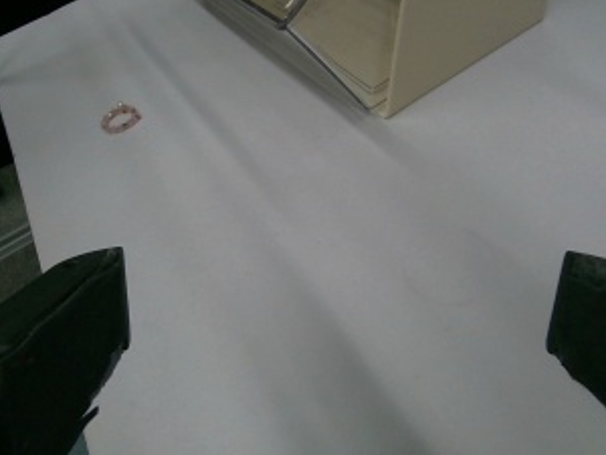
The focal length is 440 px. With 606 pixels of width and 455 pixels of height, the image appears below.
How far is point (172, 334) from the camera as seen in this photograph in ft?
0.655

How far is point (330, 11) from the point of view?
32.2 cm

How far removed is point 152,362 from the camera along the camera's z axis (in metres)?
0.193

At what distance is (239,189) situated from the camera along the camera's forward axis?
24.3 centimetres

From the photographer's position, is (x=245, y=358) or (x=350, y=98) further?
(x=350, y=98)

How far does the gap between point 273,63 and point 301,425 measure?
237 millimetres

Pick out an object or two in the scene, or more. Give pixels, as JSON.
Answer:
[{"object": "small reddish ring", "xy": [120, 118]}]

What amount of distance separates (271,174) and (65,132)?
0.174m

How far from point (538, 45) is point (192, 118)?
0.216 metres

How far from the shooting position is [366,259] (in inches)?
7.89

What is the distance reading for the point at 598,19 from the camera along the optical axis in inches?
10.27

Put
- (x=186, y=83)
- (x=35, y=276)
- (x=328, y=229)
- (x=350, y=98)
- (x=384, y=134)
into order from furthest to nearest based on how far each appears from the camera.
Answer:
(x=35, y=276) > (x=186, y=83) > (x=350, y=98) > (x=384, y=134) > (x=328, y=229)

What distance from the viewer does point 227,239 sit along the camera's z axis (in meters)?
0.224

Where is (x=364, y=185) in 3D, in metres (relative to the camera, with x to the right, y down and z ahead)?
(0.031, -0.022, 0.226)

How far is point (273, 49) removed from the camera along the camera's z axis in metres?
0.316

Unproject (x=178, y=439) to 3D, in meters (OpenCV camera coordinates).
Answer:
(-0.049, 0.084, 0.172)

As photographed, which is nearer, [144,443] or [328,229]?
[144,443]

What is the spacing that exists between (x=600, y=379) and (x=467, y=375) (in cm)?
9.0
